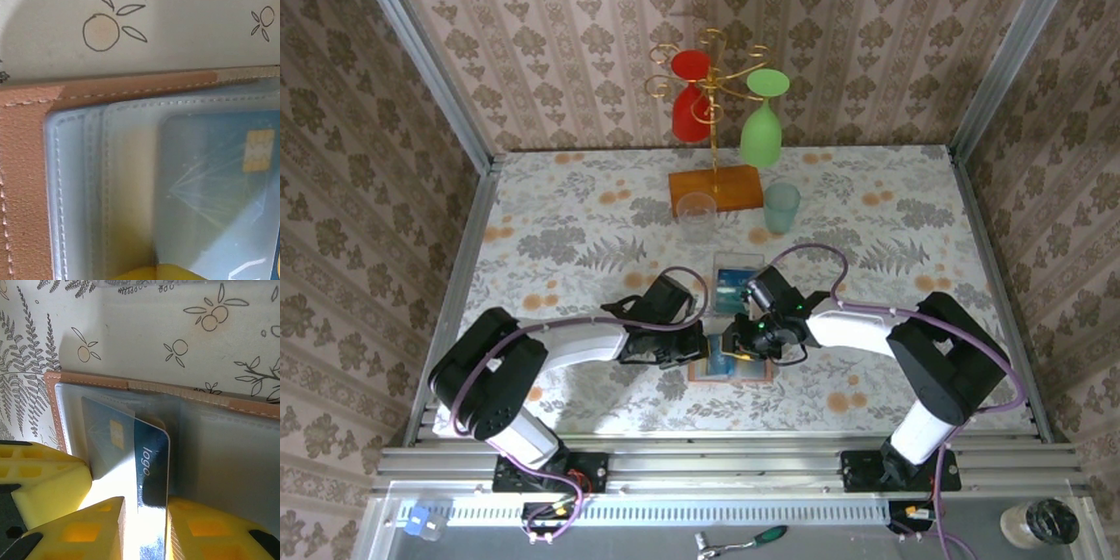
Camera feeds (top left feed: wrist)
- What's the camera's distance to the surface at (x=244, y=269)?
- The camera is 10.9 centimeters from the surface at (x=244, y=269).
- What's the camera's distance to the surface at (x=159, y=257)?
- The camera is 9.3 centimeters from the surface at (x=159, y=257).
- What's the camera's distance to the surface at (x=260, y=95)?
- The camera is 10.0 centimeters from the surface at (x=260, y=95).
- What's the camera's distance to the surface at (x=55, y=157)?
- The camera is 7.5 centimeters from the surface at (x=55, y=157).
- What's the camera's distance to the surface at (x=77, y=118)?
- The camera is 7.6 centimeters from the surface at (x=77, y=118).
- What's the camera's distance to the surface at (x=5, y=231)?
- The camera is 7.7 centimeters from the surface at (x=5, y=231).
